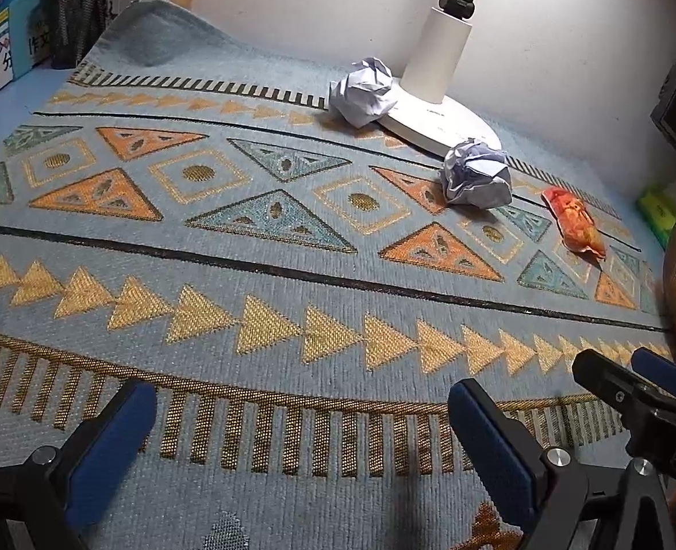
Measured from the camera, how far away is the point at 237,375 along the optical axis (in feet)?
0.401

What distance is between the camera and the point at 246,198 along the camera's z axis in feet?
0.603

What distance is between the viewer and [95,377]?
0.336 ft

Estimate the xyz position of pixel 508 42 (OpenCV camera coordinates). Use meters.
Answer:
(0.221, -0.286, 0.332)

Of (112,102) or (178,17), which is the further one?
(178,17)

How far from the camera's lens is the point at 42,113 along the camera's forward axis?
18.9 centimetres

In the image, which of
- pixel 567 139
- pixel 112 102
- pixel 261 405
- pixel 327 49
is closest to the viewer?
pixel 261 405

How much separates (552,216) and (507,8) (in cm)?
26.0

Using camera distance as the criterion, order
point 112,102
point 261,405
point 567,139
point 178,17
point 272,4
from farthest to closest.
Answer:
1. point 567,139
2. point 272,4
3. point 178,17
4. point 112,102
5. point 261,405

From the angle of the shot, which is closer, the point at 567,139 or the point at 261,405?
the point at 261,405

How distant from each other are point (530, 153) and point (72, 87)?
0.517m

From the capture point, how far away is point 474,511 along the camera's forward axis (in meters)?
0.111

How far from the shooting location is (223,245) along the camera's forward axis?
15.9 centimetres

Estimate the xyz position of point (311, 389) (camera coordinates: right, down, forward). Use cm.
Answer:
(-1.0, 4.3, 12.8)

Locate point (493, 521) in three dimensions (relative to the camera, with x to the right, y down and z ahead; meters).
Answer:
(0.068, 0.100, 0.109)

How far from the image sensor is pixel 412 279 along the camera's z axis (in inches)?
7.11

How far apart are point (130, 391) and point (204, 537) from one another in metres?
0.053

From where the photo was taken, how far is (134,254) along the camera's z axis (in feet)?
0.462

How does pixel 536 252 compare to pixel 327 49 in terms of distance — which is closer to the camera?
pixel 536 252

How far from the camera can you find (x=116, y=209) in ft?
0.503

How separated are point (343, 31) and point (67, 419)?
0.422 m

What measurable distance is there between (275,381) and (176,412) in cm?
3.8

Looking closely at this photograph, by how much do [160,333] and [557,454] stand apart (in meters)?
0.137
